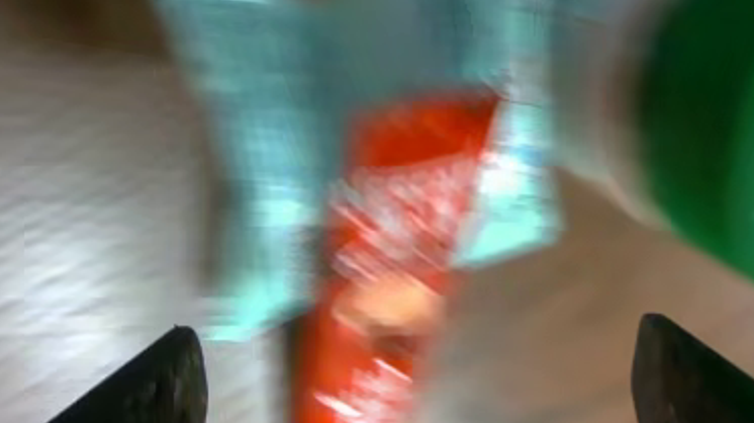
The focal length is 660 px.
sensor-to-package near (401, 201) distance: 12.6 centimetres
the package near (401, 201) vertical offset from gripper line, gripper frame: up by 0.8 centimetres
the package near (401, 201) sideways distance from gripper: left by 0.1 centimetres
